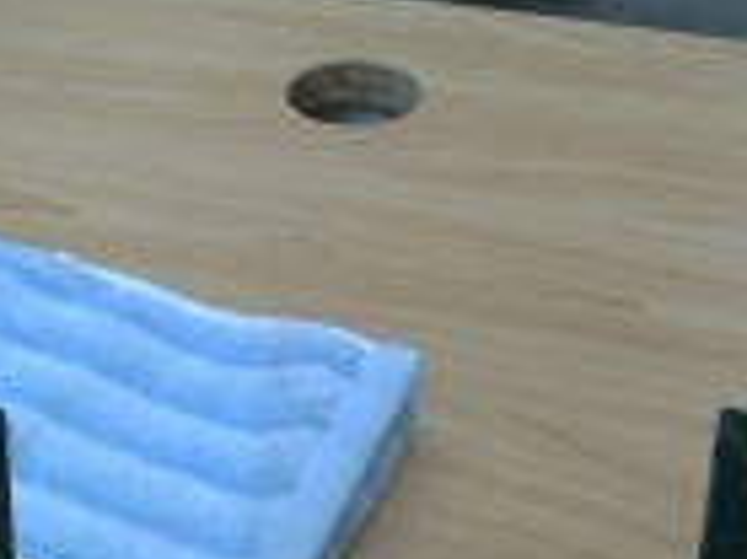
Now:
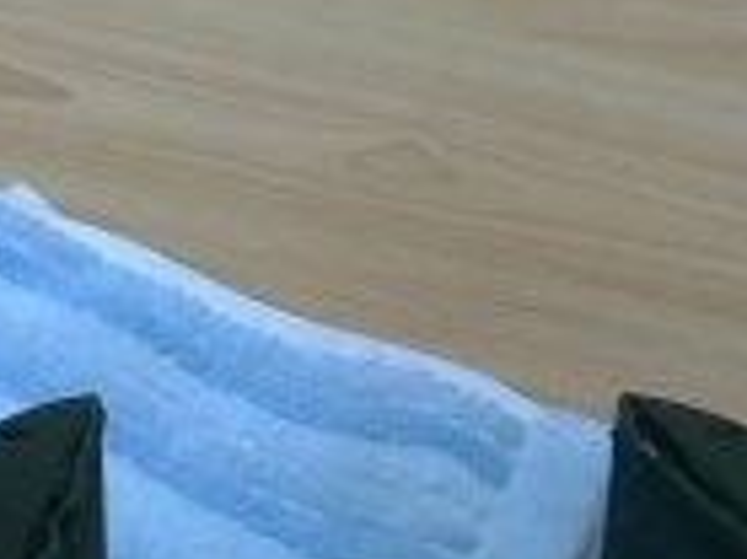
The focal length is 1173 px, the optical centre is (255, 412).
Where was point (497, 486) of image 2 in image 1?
[351, 380]
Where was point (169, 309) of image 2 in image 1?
[157, 311]
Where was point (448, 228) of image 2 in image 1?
[327, 279]
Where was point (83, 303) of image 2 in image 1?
[104, 309]
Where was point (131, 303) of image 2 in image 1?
[134, 308]
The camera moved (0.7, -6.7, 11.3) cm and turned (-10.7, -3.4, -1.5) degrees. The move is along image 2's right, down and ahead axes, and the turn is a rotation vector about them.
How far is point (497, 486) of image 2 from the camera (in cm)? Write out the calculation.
Match in image 1: (351, 380)
Lens distortion: small
With the camera's turn undone = (351, 380) rotated by (10.7, 3.4, 1.5) degrees = (428, 160)
Disparity in y = 160 - 486 = -326 px
Pixels from centre = 160 - 412 = -252 px
Depth = (focal length * move down - pixels from centre * move ahead) / disparity = (1173 * (-6.7) - (-252) * 11.3) / (-326) = (-7859.1 - (-2847.6)) / (-326) = -5011.5 / (-326) = 15.4 cm
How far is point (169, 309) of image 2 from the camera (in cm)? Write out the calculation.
Match in image 1: (157, 311)
Lens distortion: small
With the camera's turn undone = (157, 311) rotated by (10.7, 3.4, 1.5) degrees = (231, 83)
Disparity in y = 83 - 309 = -226 px
Pixels from centre = 83 - 412 = -329 px
Depth = (focal length * move down - pixels from centre * move ahead) / disparity = (1173 * (-6.7) - (-329) * 11.3) / (-226) = (-7859.1 - (-3717.7)) / (-226) = -4141.4 / (-226) = 18.3 cm
